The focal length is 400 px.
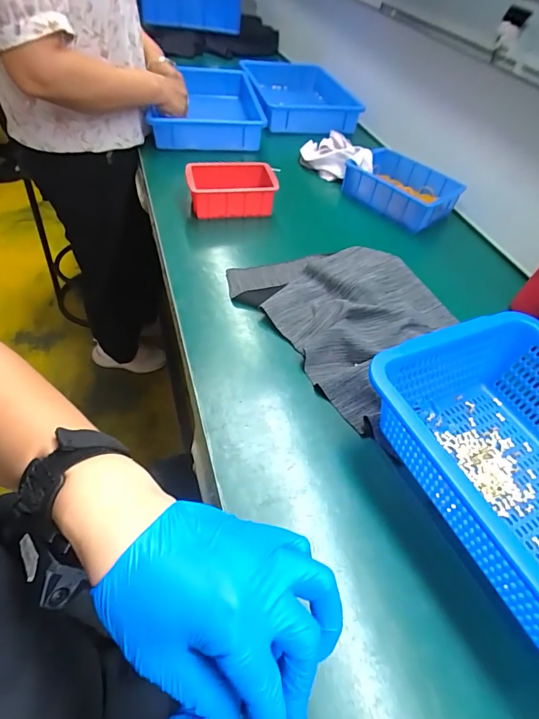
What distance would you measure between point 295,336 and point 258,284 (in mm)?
102

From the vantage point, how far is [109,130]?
768mm

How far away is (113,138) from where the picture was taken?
2.536ft

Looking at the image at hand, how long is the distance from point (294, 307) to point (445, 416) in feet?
0.763

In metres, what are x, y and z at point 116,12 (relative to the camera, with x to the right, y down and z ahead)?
(-0.259, -0.586, 0.675)

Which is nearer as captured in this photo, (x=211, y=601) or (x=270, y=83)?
(x=211, y=601)

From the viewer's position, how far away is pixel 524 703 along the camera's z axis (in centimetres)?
29.8

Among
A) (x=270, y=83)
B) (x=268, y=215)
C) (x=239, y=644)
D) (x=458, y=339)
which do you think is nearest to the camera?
(x=239, y=644)

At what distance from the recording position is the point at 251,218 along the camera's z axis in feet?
2.298

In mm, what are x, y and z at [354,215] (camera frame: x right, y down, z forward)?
(165, -279, 774)

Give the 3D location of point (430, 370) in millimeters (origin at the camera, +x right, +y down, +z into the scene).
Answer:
(173, 12, 428)

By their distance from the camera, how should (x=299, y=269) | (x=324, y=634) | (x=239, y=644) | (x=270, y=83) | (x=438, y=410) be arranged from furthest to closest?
(x=270, y=83) > (x=299, y=269) > (x=438, y=410) > (x=324, y=634) > (x=239, y=644)

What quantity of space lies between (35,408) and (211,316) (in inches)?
10.87

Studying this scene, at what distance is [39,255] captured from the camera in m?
1.665

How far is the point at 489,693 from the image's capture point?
0.300 metres

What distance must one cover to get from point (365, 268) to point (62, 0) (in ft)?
2.022

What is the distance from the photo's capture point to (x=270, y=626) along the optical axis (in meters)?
0.206

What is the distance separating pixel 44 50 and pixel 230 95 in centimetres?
54.5

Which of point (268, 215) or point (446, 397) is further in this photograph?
point (268, 215)

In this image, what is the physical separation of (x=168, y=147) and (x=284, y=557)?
33.56 inches

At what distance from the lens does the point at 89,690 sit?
30.9 centimetres

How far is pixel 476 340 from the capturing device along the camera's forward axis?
1.407ft

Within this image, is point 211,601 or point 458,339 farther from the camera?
point 458,339
